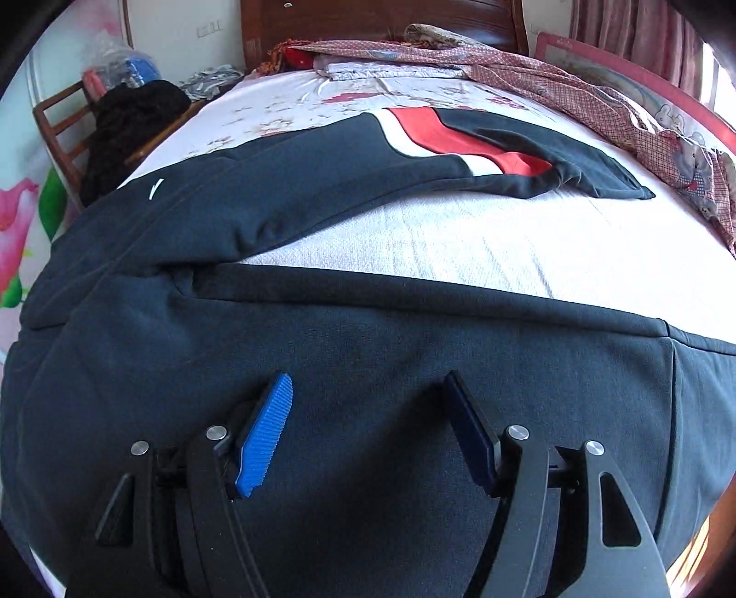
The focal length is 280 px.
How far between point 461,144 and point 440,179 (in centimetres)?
10.1

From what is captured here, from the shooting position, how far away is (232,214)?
0.157 meters

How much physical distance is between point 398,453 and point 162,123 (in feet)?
3.533

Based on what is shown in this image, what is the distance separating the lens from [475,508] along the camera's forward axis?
80 millimetres

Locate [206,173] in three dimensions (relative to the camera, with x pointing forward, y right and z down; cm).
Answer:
(21.4, -15.2, -12.6)

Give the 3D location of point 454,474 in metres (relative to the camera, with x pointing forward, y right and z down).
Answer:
(0.089, 0.032, 0.062)

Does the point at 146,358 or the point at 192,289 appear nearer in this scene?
the point at 146,358

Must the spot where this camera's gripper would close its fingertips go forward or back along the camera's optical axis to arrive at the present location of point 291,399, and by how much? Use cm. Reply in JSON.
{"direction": "back", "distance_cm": 2.2}

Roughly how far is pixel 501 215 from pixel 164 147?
561mm

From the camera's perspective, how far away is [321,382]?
0.113 metres

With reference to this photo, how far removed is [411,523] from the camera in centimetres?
7.9

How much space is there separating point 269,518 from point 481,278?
15.7 centimetres

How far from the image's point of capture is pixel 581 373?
110mm

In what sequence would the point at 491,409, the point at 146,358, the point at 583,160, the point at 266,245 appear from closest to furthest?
the point at 491,409 → the point at 146,358 → the point at 266,245 → the point at 583,160

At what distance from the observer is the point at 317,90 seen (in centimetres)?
49.8

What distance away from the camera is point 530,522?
0.039 m

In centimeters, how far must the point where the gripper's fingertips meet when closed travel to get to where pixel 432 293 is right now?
5.3

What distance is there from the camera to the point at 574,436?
0.305 ft

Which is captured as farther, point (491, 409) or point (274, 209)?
point (274, 209)

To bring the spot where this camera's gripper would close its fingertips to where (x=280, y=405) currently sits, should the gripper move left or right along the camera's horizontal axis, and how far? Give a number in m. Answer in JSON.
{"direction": "left", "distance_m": 0.033}

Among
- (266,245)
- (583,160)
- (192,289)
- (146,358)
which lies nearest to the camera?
(146,358)

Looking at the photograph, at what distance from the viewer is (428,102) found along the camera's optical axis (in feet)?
1.281

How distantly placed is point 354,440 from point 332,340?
0.045 m

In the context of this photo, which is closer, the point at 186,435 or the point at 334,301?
the point at 186,435

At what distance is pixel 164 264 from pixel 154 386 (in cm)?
7.3

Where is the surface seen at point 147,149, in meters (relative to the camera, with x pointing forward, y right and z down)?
(0.549, -0.650, -0.466)

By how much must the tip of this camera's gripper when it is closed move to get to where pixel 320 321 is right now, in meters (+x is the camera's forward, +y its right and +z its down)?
(0.001, -0.023, -0.030)
